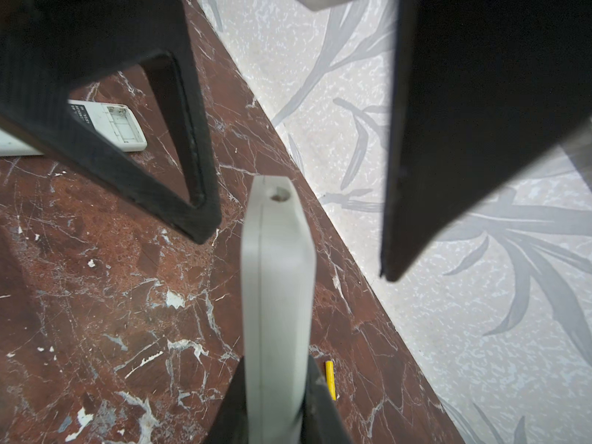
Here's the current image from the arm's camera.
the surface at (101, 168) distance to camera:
6.0 cm
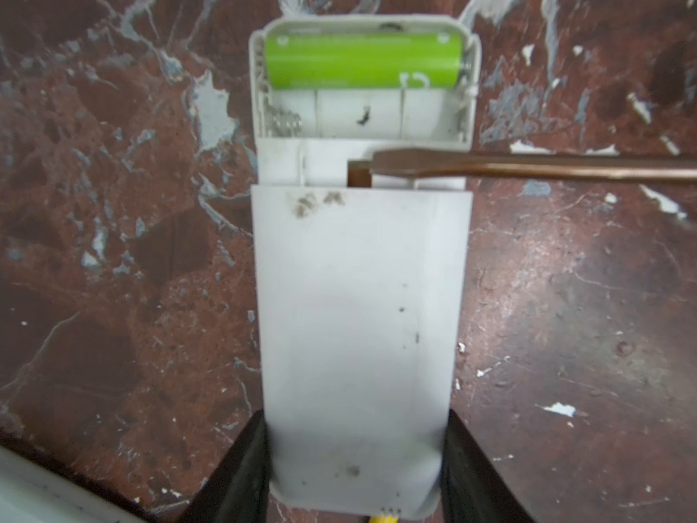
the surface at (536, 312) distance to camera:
10.0 cm
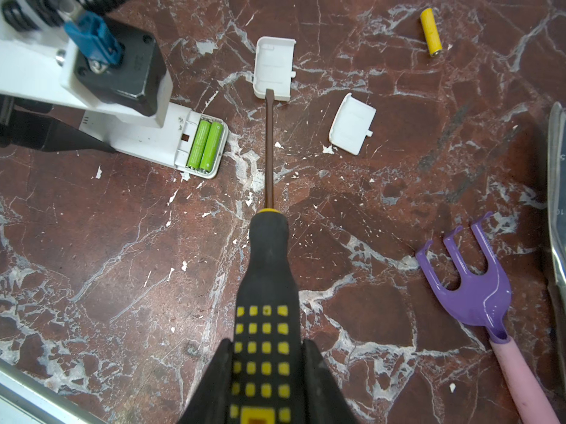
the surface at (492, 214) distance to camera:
25.7 cm
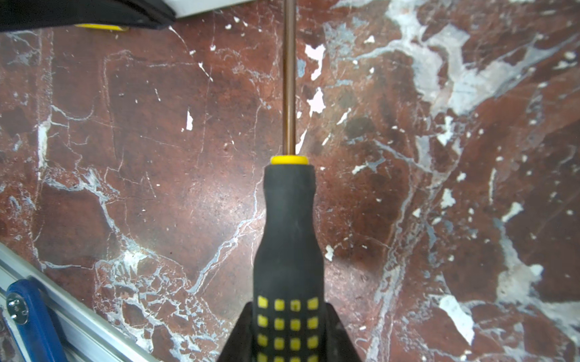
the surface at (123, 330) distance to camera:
18.7 cm
